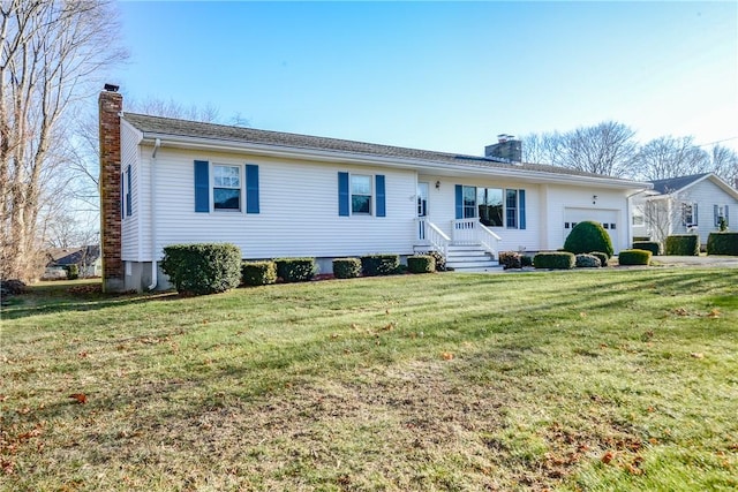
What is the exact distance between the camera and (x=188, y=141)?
33.2 feet

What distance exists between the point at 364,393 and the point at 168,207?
28.6 ft

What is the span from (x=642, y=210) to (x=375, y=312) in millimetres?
27213

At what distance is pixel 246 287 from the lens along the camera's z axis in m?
9.73

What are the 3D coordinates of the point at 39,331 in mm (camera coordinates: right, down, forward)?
(-4507, 1168, 5906)

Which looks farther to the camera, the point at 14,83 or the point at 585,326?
the point at 14,83

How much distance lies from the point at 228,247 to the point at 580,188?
50.1 ft

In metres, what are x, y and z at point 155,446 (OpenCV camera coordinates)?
(-1.31, 1.23, 2.65)

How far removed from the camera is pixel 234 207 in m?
11.2

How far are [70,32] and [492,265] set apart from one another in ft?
76.8

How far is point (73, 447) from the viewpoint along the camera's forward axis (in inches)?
105

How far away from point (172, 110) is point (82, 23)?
9186 mm

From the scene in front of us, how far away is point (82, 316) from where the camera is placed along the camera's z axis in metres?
6.88

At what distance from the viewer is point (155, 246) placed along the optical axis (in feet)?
33.3

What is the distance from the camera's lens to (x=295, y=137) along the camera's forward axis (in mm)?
14234

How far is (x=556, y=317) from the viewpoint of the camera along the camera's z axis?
17.5ft

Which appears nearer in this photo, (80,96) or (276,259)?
(276,259)

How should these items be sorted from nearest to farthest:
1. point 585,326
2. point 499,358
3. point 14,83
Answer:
1. point 499,358
2. point 585,326
3. point 14,83

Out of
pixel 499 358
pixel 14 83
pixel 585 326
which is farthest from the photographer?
pixel 14 83

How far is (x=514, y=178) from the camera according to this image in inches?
629

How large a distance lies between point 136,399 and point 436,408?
2.32 m

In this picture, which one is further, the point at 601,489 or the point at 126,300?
the point at 126,300

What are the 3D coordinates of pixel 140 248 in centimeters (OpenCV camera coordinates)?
(-539, 5, 1016)
